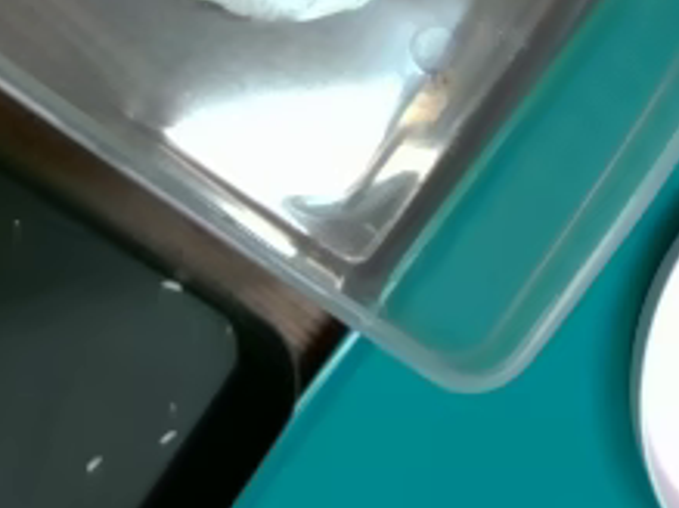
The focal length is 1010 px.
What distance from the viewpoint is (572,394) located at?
0.39 metres

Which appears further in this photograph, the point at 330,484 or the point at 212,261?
the point at 330,484

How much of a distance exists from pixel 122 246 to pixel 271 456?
86 mm

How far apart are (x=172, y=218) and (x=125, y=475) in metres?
0.09

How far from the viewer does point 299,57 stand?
33.5 cm

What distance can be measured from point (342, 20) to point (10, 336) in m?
0.15

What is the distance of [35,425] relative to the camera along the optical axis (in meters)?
0.33

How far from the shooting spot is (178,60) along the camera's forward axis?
0.32 m

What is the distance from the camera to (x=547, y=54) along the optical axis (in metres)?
0.35

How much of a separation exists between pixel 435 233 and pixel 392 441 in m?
0.08

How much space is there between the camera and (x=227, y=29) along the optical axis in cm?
32.6

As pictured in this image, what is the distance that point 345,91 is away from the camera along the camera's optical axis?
13.44 inches

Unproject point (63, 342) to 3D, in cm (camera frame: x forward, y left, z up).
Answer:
(33.0, 8.9, -2.8)

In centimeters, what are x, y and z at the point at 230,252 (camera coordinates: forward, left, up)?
(34.1, 3.7, 0.1)

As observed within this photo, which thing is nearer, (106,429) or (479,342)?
(479,342)

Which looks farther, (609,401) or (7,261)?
(609,401)

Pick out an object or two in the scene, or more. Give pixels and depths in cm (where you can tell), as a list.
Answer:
- black tray (54, 413): 33.3 cm
- clear tub (584, 41)

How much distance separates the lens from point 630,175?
26.7cm
